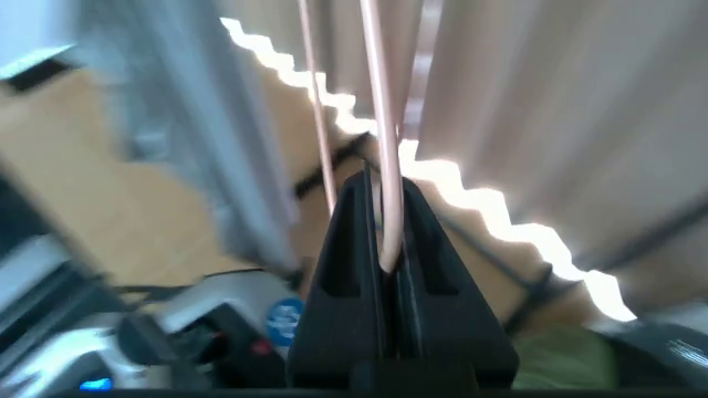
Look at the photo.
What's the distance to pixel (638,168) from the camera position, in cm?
The depth is 69.3cm.
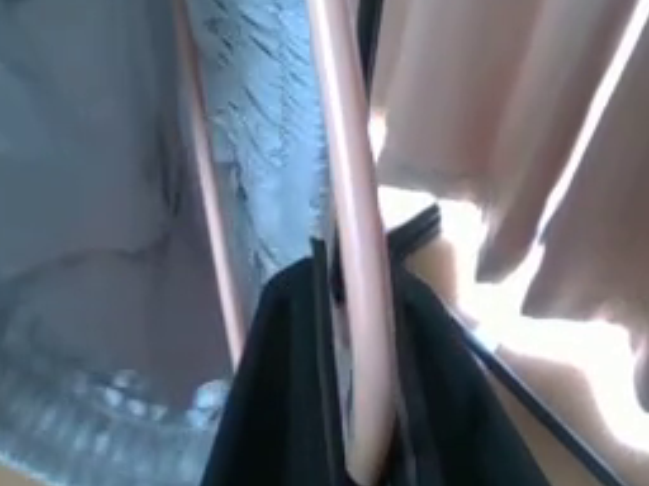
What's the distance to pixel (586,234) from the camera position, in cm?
The depth is 95.0cm.
